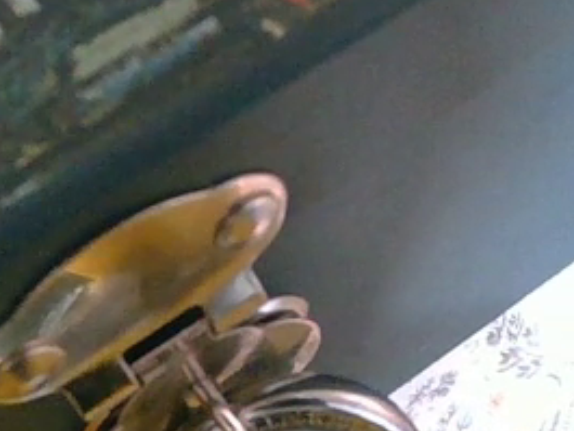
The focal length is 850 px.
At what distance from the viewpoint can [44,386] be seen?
0.06 m

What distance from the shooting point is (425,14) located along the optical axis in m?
0.06

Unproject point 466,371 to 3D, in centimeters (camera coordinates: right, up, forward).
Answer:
(9.9, -8.6, 46.2)

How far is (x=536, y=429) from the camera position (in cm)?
57.2

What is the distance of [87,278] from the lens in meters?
0.06

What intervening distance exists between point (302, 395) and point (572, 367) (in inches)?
21.18

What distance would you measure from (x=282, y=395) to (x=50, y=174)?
0.03 m

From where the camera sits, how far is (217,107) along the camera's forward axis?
59 mm

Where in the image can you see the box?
(484,107)

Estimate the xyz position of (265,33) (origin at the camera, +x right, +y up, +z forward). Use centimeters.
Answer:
(-0.2, 1.3, 6.0)

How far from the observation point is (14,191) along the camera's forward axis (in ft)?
0.18

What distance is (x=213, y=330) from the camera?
7.2cm

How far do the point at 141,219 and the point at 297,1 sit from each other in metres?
0.02

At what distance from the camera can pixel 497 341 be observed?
47.2 cm
